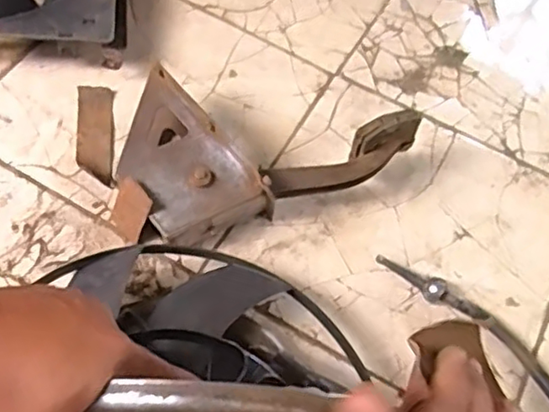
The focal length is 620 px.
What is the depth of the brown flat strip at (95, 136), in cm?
87.3
